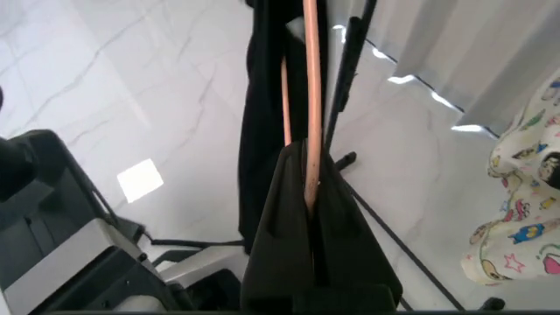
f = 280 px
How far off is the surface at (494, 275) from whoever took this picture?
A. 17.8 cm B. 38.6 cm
B.

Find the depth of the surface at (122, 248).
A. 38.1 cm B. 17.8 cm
A.

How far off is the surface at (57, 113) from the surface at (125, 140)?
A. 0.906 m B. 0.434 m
B.

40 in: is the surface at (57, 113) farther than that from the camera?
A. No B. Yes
B.

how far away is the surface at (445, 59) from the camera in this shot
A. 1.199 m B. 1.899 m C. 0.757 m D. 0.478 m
A.

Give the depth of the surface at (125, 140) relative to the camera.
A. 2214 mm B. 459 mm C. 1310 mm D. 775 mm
C.

